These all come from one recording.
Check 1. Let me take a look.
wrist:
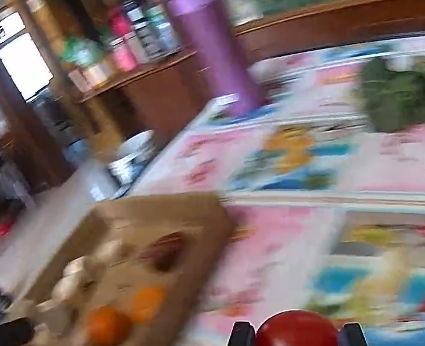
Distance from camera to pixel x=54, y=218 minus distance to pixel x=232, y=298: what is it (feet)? Roughly 8.8ft
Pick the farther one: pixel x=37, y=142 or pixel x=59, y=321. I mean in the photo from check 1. Pixel x=37, y=142
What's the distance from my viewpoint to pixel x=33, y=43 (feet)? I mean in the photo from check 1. Roughly 7.0ft
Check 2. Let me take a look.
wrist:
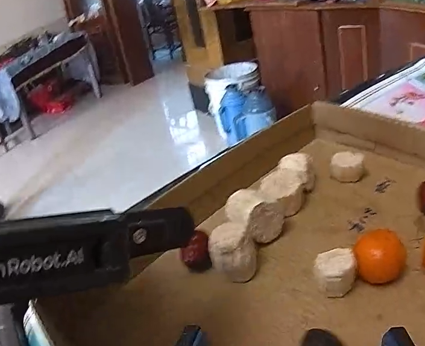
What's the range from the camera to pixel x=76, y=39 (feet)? Roughly 11.0ft
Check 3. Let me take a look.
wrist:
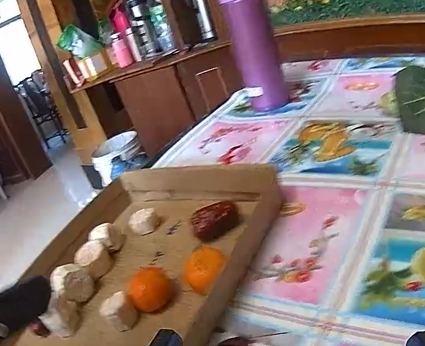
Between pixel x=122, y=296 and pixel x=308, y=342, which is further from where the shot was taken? Pixel x=122, y=296
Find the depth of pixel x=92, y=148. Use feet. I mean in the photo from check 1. Roughly 8.2ft
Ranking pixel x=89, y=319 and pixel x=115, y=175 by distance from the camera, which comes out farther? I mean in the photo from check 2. Pixel x=115, y=175
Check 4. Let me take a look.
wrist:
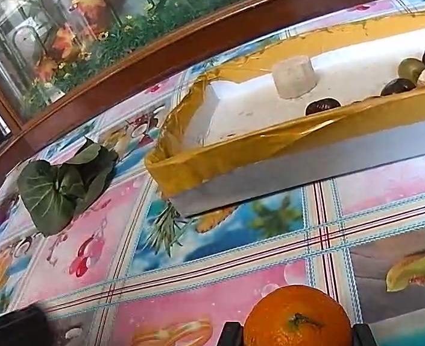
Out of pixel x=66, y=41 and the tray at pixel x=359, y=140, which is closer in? The tray at pixel x=359, y=140
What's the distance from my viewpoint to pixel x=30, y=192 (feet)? Roughly 1.2ft
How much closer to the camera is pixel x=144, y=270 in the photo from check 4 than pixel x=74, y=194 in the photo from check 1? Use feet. 9.5ft
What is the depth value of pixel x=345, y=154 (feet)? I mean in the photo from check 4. Roughly 0.7ft
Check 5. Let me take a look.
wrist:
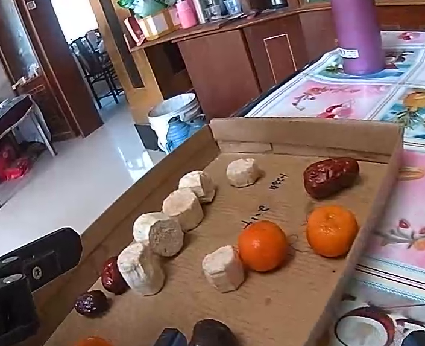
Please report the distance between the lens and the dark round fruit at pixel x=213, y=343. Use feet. Roughly 0.6ft
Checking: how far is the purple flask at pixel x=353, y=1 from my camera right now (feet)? Roughly 1.4ft
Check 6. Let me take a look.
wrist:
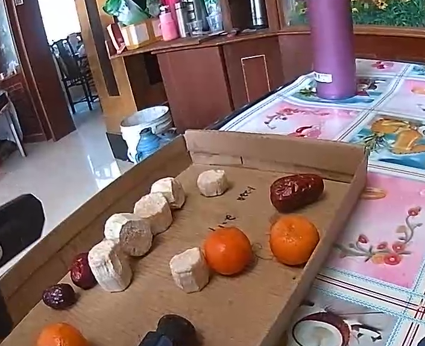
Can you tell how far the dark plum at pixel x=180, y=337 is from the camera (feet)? Roughly 0.6ft
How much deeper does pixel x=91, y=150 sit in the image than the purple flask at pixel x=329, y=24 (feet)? Roughly 8.0ft
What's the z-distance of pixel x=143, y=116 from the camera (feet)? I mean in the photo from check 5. Roughly 8.0ft
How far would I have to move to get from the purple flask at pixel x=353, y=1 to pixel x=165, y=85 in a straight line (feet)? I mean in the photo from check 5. Roughly 6.0ft
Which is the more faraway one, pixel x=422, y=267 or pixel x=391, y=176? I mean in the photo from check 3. Pixel x=391, y=176
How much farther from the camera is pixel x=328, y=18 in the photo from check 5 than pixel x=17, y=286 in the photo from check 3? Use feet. 3.9ft
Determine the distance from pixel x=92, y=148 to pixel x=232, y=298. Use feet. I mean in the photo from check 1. Roughly 7.9ft
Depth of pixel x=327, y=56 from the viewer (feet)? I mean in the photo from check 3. Roughly 4.2ft
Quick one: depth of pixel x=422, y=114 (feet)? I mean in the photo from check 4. Roughly 0.6ft
